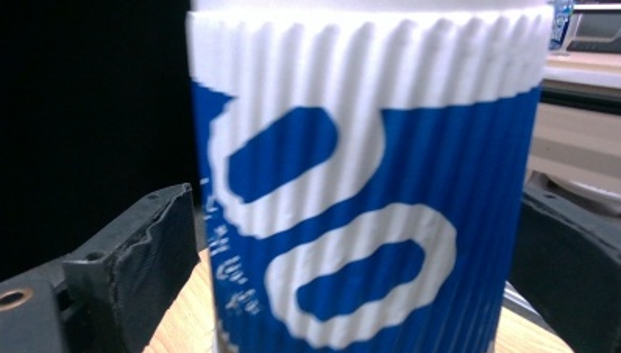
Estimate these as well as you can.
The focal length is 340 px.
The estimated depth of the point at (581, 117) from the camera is 46.6 in.
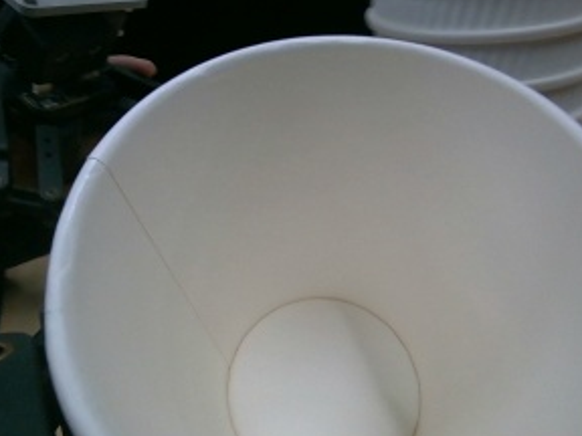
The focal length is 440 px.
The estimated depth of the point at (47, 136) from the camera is 8.4 in.
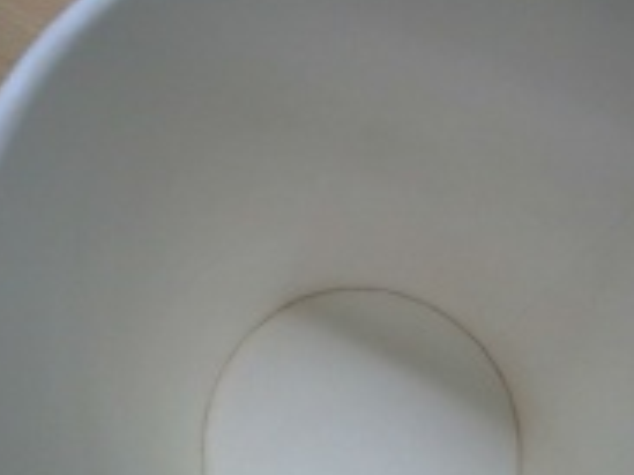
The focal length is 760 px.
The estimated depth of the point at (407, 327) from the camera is 5.3 in.
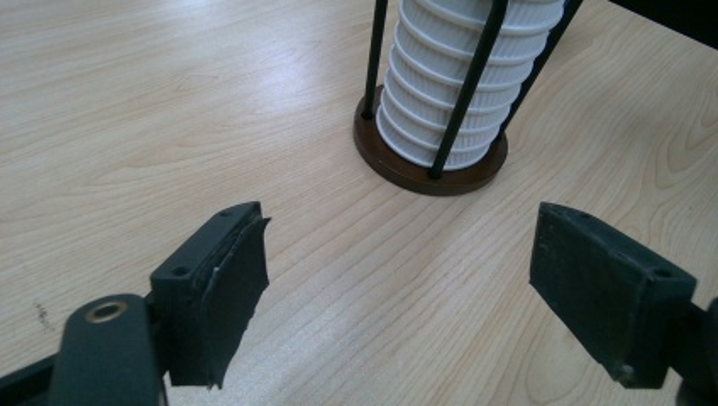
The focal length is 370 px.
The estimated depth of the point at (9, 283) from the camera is 6.6 in.
